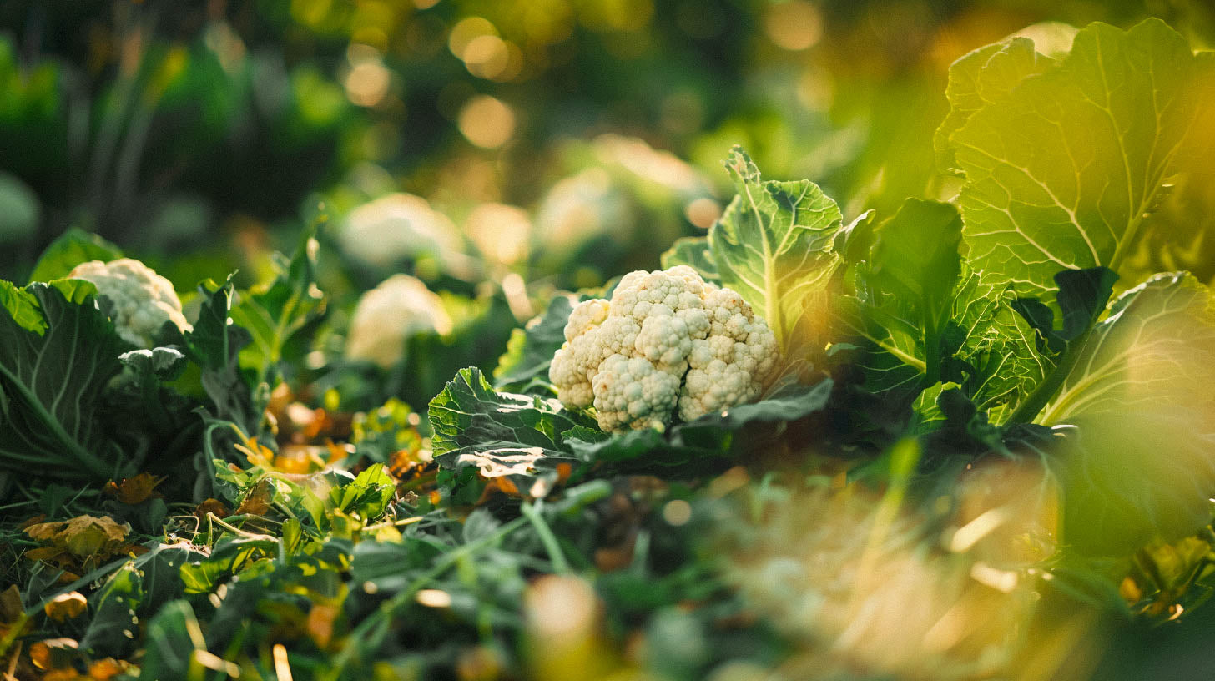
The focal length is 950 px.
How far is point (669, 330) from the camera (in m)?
0.638
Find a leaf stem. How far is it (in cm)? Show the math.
Position in the image: (1051, 382)
Edge pixels: (1018, 422), (1092, 325)
Size in pixels = sqrt((1092 - 1018)**2 + (422 - 325)**2) = 122 px
Physical size ~ 8.2 cm
Distance from the camera = focal length * physical size / size in pixels = 950 * 8.2 / 122 = 63.9 cm
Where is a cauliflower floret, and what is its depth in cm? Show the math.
Position in the image: (661, 350)
Edge pixels: (549, 367), (773, 335)
Size in pixels = sqrt((773 - 549)**2 + (367 - 335)**2) = 226 px
Physical size ~ 15.4 cm
Distance from the camera = focal length * physical size / size in pixels = 950 * 15.4 / 226 = 64.7 cm
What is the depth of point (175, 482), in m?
0.747
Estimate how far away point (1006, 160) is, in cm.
63.9
